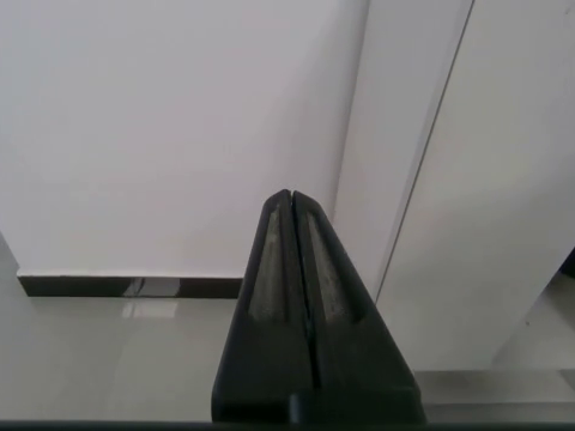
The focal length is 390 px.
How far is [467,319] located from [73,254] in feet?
2.521

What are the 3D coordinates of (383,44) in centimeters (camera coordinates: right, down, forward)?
(12.2, -21.7, 50.1)

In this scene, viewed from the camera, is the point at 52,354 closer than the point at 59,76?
No

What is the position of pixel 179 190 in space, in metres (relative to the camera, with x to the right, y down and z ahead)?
(-0.210, -0.047, 0.735)

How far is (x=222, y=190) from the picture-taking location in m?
0.744

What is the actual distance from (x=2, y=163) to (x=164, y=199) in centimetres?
29.6

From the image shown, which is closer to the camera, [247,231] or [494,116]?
[494,116]

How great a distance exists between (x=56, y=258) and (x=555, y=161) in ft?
2.913

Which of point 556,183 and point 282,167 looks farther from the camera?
point 282,167

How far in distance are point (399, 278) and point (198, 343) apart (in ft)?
1.647

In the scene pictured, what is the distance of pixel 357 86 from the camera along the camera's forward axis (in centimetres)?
62.9

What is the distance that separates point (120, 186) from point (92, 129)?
0.118 meters

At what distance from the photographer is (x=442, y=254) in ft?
1.607

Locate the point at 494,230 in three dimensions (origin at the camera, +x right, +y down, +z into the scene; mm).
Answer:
(245, 18, 476)

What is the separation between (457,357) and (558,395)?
1.055 feet

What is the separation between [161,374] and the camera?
2.493ft

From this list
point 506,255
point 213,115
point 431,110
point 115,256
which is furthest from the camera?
point 115,256

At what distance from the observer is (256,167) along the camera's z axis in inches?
28.34

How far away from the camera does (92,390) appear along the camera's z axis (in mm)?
719

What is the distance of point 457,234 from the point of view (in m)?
0.471

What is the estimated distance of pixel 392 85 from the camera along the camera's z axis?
47.1 centimetres

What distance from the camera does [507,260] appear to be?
1.688 ft

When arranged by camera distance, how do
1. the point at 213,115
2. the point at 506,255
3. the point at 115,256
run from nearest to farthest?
the point at 506,255
the point at 213,115
the point at 115,256
